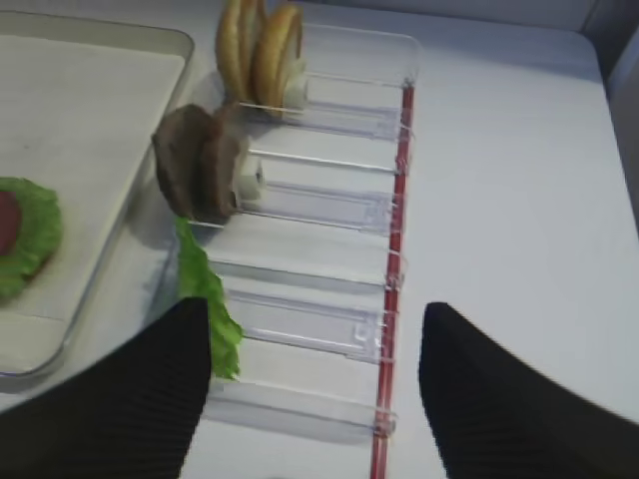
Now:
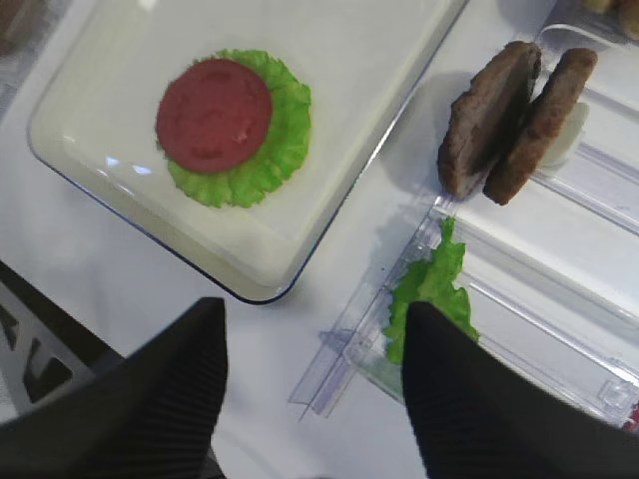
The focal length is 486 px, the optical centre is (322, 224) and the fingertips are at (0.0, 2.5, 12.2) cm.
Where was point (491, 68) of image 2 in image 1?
[172, 113]
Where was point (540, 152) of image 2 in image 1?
[216, 147]
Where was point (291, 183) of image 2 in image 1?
[51, 272]
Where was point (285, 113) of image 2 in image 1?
[34, 211]
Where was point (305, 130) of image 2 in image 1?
[54, 218]
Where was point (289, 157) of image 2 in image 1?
[43, 242]
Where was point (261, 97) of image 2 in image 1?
[9, 206]
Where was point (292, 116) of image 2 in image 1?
[40, 211]
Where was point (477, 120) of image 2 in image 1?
[170, 139]
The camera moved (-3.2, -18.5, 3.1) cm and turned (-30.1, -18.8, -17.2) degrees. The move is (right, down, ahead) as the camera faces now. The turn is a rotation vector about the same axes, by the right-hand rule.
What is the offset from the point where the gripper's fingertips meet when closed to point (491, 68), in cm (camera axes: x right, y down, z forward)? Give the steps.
In image 1: (172, 113)
Lens distortion: small
Corrected for the turn = (172, 113) rotated by (30.1, 18.8, 17.2) degrees = (413, -245)
Disparity in y = -245 − 68 = -313 px
Pixels from centre = -245 − 224 = -469 px
Depth = (focal length × move down − pixels from centre × move ahead) / disparity = (486 × (-18.5) − (-469) × 3.1) / (-313) = (-8991 − (-1453.9)) / (-313) = -7537.1 / (-313) = 24.1 cm
Right of the camera = (x − centre x) × depth / focal length = (491 − 322) × 24.1 / 486 = 8.4 cm
Down from the camera = (y − centre y) × depth / focal length = (68 − 224) × 24.1 / 486 = -7.7 cm
Offset = (right, down, depth) − fingertips = (8.4, -7.7, 24.1) − (0.0, 2.5, 12.2) = (8.4, -10.2, 11.9) cm
Would the fingertips close on that exact spot? no
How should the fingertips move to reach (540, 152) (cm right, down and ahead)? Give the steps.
In image 1: (216, 147)
Lens distortion: small
Corrected for the turn = (216, 147) rotated by (30.1, 18.8, 17.2) degrees = (454, -178)
Disparity in y = -178 − 152 = -330 px
Pixels from centre = -178 − 224 = -402 px
Depth = (focal length × move down − pixels from centre × move ahead) / disparity = (486 × (-18.5) − (-402) × 3.1) / (-330) = (-8991 − (-1246.2)) / (-330) = -7744.8 / (-330) = 23.5 cm
Right of the camera = (x − centre x) × depth / focal length = (540 − 322) × 23.5 / 486 = 10.5 cm
Down from the camera = (y − centre y) × depth / focal length = (152 − 224) × 23.5 / 486 = -3.5 cm
Offset = (right, down, depth) − fingertips = (10.5, -3.5, 23.5) − (0.0, 2.5, 12.2) = (10.5, -6.0, 11.3) cm
Would the fingertips close on that exact spot? no
